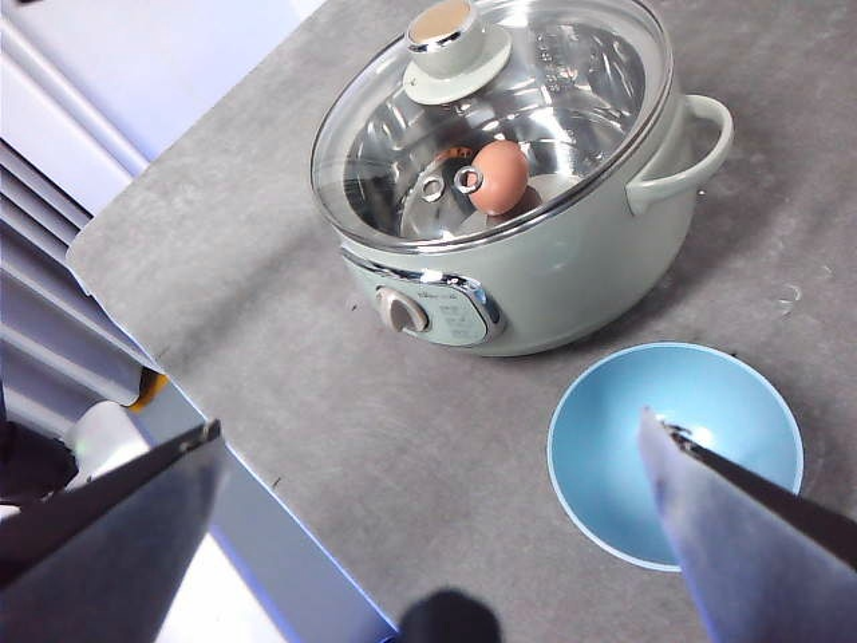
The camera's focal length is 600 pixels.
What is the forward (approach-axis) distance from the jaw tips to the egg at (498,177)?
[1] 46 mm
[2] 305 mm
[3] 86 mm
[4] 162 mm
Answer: [2]
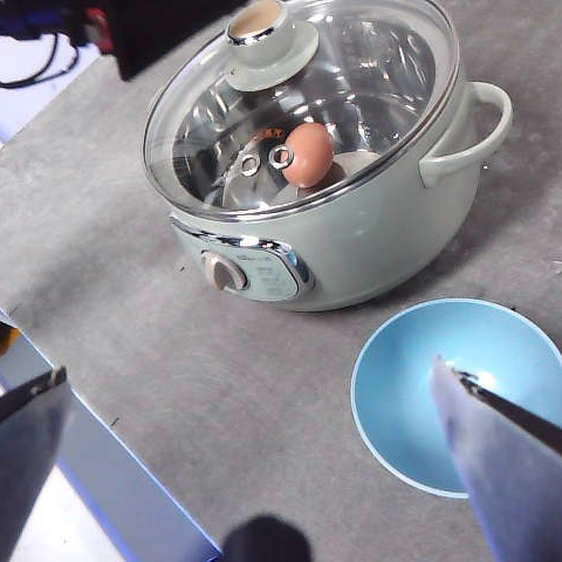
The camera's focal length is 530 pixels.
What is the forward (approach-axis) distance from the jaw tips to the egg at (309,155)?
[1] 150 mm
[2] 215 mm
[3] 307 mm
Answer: [3]
